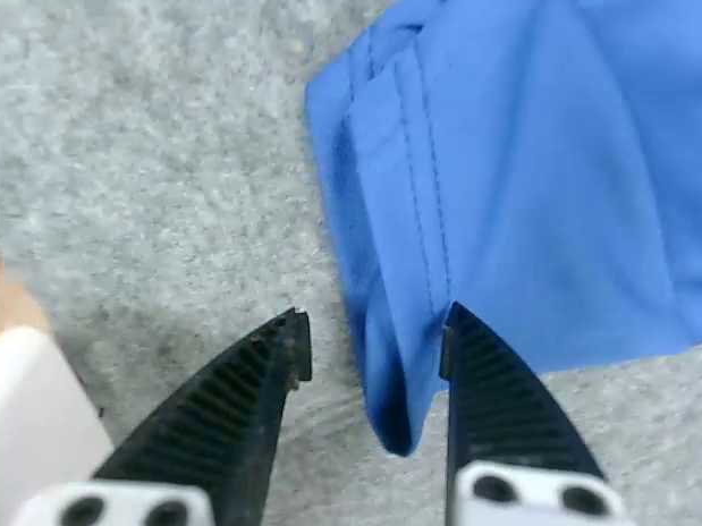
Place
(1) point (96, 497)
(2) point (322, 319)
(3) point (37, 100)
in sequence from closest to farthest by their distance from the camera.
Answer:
(1) point (96, 497) → (3) point (37, 100) → (2) point (322, 319)

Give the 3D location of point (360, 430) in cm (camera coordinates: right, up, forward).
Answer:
(0.3, -5.6, 17.2)

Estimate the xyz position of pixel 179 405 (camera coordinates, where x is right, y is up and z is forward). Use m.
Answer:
(-0.032, -0.027, 0.096)

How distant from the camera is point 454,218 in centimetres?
14.2

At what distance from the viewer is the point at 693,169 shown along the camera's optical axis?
0.465 feet

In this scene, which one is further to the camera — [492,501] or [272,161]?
[272,161]

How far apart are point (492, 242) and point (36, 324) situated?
12.8 cm

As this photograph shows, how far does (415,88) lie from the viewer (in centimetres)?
12.5

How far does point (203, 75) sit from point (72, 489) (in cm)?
8.9

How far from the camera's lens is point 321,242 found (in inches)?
5.54

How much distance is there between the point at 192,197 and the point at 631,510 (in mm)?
210

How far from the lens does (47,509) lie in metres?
0.071

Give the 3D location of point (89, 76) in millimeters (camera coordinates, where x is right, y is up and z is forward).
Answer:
(-59, 42, 116)

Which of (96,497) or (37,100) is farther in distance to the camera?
(37,100)

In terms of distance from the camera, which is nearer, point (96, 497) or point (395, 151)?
point (96, 497)

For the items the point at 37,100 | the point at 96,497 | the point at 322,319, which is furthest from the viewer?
the point at 322,319

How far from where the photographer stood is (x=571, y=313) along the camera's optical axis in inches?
6.30

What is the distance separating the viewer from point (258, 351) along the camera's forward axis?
0.376 ft

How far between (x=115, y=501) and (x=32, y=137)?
8.9 cm

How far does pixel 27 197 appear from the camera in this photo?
0.126m

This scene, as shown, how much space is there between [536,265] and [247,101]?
9.3 centimetres

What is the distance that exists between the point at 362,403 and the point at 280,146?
3.40 inches

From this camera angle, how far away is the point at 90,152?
0.404 ft
